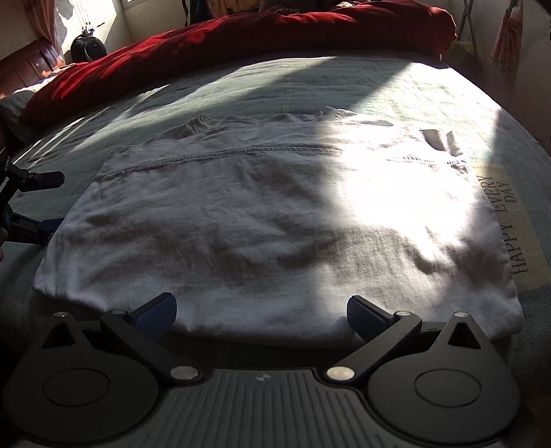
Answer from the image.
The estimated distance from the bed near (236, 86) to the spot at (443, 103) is 37.6 centimetres.
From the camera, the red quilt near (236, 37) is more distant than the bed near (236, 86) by 14.2 centimetres.
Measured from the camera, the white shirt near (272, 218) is 20.3 centimetres away.
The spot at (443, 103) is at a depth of 34.5 centimetres.
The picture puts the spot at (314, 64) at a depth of 50.2 centimetres.
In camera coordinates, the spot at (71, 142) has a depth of 50.7 centimetres.
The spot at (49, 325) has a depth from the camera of 6.0 centimetres.
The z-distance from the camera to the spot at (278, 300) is 16.4 centimetres.
